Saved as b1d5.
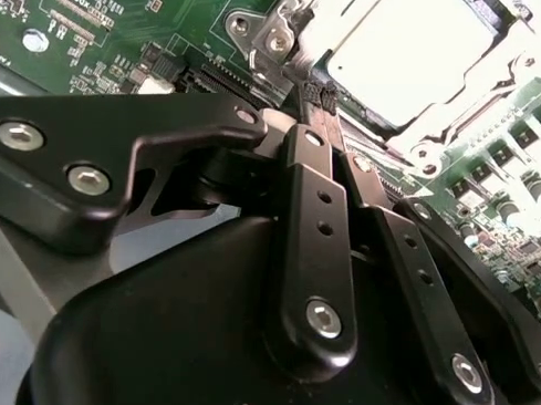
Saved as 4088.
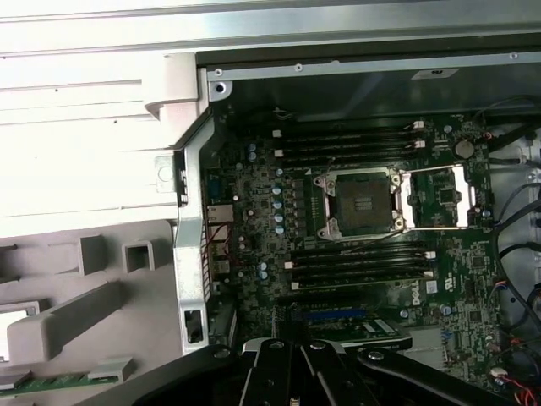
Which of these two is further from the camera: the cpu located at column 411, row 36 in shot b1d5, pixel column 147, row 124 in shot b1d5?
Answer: the cpu located at column 411, row 36 in shot b1d5
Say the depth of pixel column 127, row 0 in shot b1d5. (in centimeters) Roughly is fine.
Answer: 14 cm
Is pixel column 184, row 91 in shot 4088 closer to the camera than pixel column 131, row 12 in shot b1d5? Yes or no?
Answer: no
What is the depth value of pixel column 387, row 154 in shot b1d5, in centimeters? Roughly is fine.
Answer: 18 cm
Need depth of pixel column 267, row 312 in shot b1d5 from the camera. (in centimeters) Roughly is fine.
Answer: 7 cm
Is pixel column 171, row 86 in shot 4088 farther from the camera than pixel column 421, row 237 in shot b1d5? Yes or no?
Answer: yes
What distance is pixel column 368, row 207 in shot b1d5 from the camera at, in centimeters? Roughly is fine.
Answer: 11 cm
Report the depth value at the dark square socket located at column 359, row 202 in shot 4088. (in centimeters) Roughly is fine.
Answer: 36 cm
